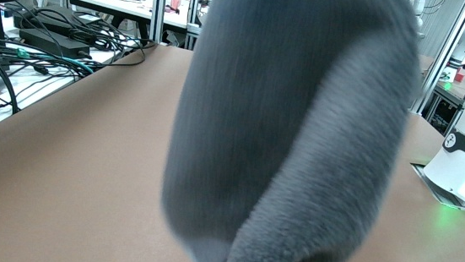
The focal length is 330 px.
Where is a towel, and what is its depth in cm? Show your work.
Pixel: (294, 117)
Edges: (176, 113), (390, 174)
Size in pixels = sqrt((390 - 176)**2 + (174 - 113)**2) = 223 px
Real size ~ 8.9 cm
Depth = focal length * real size / size in pixels = 330 * 8.9 / 223 = 13.2 cm
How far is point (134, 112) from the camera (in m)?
0.775
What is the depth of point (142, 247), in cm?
43.9
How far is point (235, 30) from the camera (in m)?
0.121
